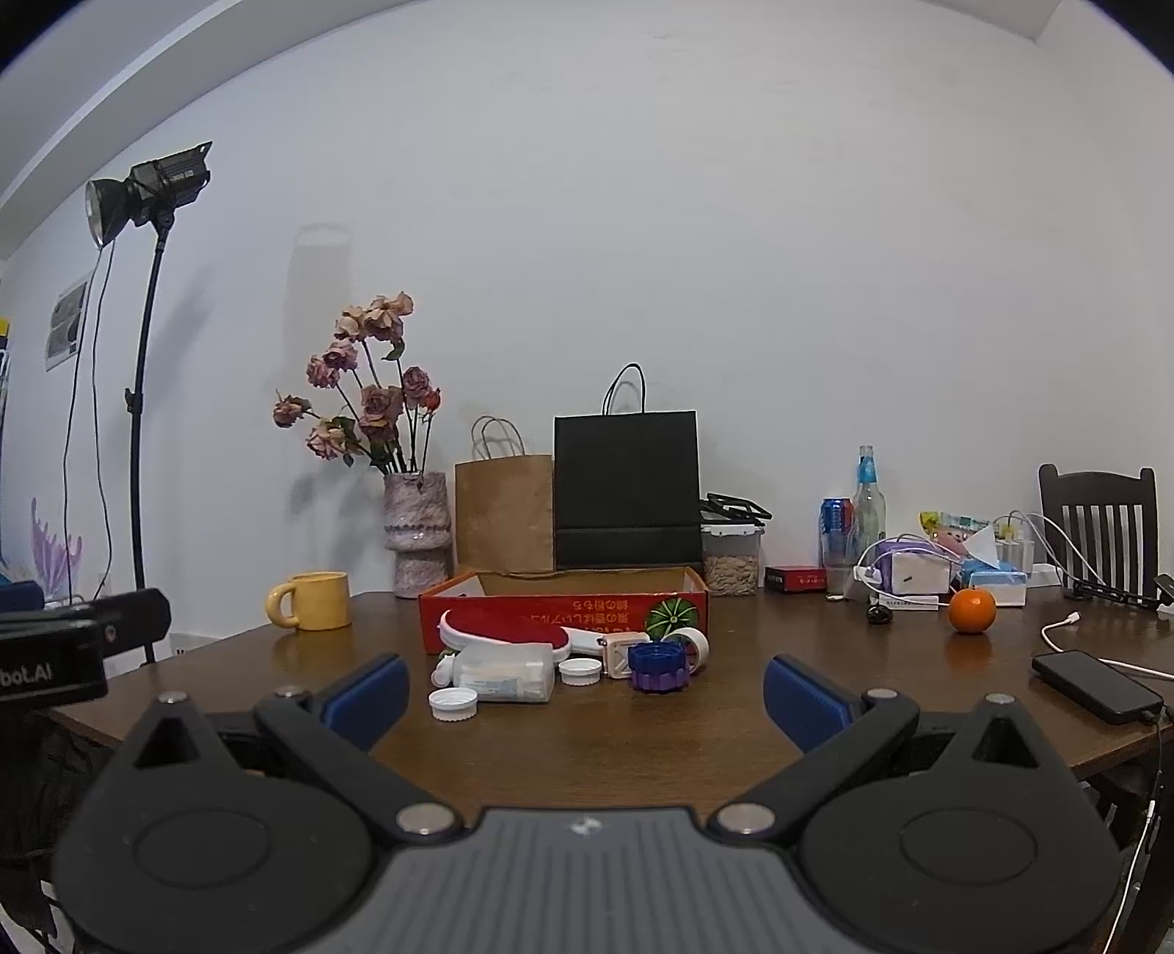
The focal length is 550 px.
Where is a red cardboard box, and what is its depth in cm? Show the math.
Location: (601, 601)
Endpoints: (420, 615), (707, 592)
Size in the image = sqrt((707 - 420)^2 + (615 - 592)^2) = 288 px
Actual size ≈ 32.4 cm
Distance from the camera = focal length * actual size / size in the image = 550 * 32.4 / 288 = 61.9 cm
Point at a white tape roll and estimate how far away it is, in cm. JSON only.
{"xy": [687, 634], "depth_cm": 51.4}
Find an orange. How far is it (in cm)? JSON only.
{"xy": [972, 607], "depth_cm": 53.3}
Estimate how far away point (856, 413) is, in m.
0.970
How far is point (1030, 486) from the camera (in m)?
0.911
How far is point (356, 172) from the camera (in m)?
1.091
